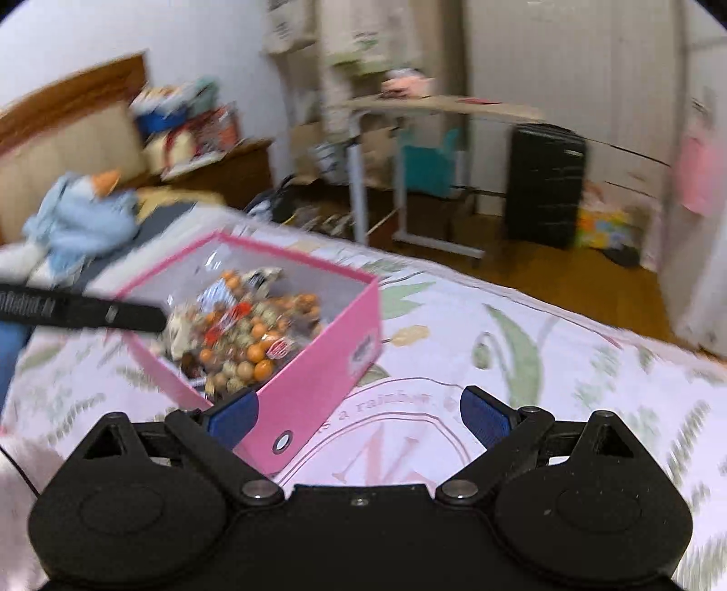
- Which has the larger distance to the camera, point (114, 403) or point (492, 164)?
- point (492, 164)
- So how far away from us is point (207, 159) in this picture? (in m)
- approx. 1.030 metres
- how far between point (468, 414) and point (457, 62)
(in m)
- approx. 1.796 metres
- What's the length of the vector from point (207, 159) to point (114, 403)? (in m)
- approx. 0.972 metres
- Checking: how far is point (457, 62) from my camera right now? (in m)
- approx. 1.287 metres
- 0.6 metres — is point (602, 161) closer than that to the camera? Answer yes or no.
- no
